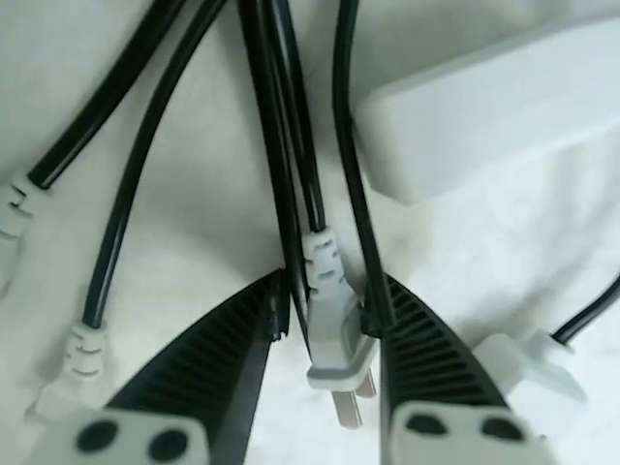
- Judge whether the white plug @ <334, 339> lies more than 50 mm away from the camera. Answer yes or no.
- Yes
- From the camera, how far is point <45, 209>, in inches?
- 4 in
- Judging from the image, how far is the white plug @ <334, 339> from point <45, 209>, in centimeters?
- 8 cm
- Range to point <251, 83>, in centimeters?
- 10 cm
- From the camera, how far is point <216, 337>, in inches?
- 4 in
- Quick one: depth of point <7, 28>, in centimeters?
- 9 cm
